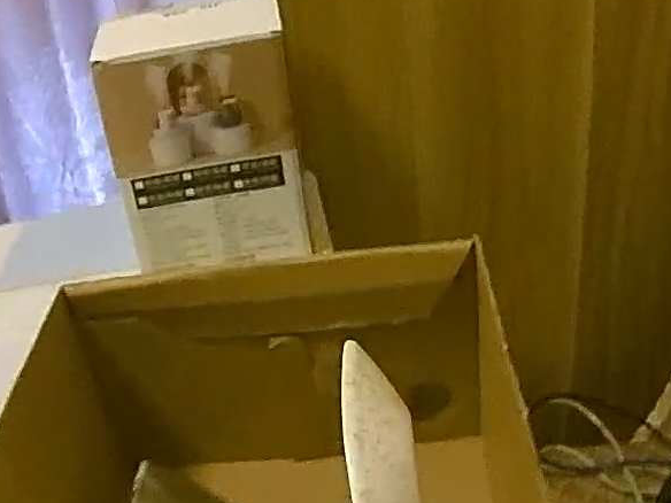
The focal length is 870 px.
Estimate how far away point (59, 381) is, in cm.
40.0
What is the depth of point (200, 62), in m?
0.543
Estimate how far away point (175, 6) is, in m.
0.604
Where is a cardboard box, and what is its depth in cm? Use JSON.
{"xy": [192, 92], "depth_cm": 55.4}
